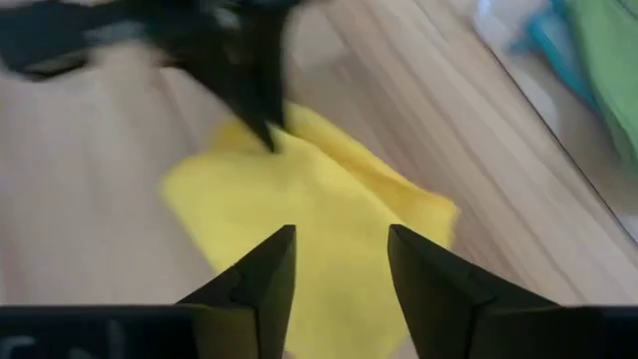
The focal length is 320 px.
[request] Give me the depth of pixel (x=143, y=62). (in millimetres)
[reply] Approx. 256 millimetres
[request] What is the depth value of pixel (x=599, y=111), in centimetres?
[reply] Approx. 21.0 centimetres
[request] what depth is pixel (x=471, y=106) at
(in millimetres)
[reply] Approx. 230 millimetres
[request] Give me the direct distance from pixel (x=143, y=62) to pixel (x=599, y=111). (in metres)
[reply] Approx. 0.332 metres
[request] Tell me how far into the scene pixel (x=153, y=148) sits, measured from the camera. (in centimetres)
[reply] Approx. 22.8 centimetres
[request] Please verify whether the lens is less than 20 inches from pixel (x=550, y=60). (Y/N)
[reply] Y
